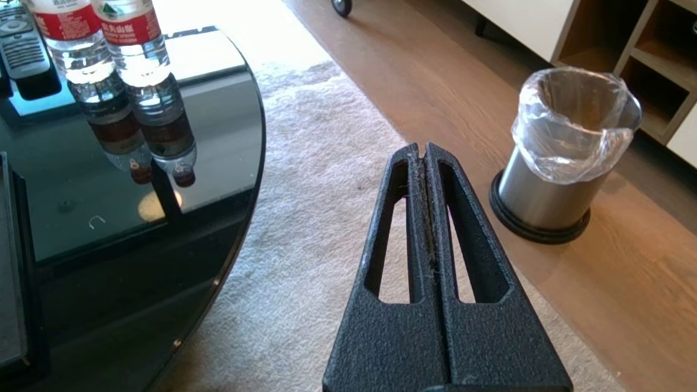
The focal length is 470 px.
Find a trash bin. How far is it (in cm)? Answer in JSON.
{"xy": [579, 110], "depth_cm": 95.5}
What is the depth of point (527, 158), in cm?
87.0
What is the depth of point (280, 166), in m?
1.12
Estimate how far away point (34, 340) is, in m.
0.36
